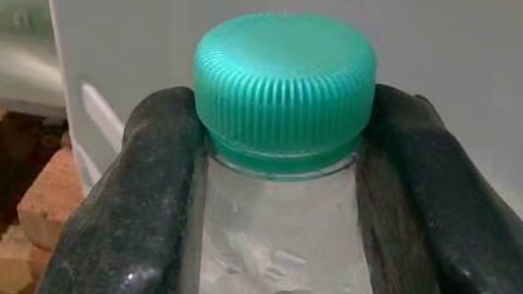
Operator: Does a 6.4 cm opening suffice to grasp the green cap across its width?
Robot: yes
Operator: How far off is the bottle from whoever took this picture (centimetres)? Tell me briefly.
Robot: That's 10.5 cm.
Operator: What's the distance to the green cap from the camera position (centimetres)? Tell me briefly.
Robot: Somewhere near 7.3 cm.
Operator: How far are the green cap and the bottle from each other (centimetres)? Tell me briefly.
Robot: About 5.2 cm apart.
